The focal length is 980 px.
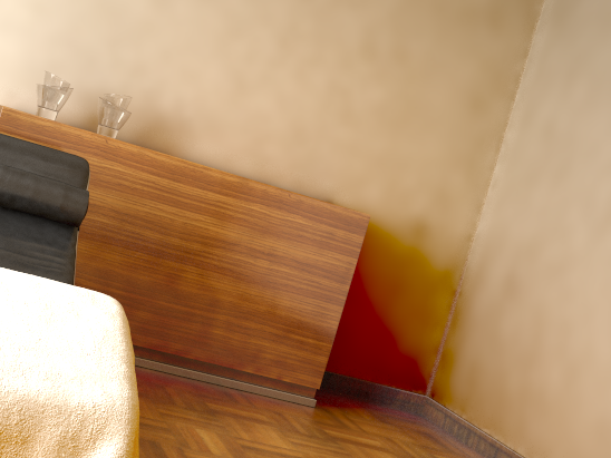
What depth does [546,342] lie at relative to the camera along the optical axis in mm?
4401

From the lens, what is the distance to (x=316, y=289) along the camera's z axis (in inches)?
173

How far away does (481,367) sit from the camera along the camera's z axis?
4.80m

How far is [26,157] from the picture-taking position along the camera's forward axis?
10.9 ft

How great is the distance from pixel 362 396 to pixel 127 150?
184cm

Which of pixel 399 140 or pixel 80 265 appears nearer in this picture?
pixel 80 265

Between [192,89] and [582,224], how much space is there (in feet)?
6.01

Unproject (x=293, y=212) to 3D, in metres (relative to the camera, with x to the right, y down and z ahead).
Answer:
(-0.05, -0.07, 4.32)

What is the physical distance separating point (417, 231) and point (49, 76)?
6.64 feet

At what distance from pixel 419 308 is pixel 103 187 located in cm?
186

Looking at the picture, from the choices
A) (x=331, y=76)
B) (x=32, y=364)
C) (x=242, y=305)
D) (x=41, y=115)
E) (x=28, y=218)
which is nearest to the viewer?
(x=32, y=364)

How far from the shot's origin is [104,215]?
4.03 meters

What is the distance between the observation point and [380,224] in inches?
195

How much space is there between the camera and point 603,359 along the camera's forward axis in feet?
13.3

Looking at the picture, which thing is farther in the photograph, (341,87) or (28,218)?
(341,87)

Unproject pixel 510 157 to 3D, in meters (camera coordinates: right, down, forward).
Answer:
(1.02, -0.36, 5.03)

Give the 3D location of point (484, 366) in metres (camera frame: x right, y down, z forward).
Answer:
(0.83, 0.64, 4.78)

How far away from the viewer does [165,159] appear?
13.4 feet

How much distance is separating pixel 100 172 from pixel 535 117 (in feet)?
7.17

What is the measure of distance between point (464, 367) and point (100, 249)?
76.0 inches

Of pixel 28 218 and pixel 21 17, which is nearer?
pixel 28 218

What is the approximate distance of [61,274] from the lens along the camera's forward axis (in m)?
3.10

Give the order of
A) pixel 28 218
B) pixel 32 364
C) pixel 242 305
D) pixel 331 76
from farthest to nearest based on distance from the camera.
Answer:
pixel 331 76, pixel 242 305, pixel 28 218, pixel 32 364
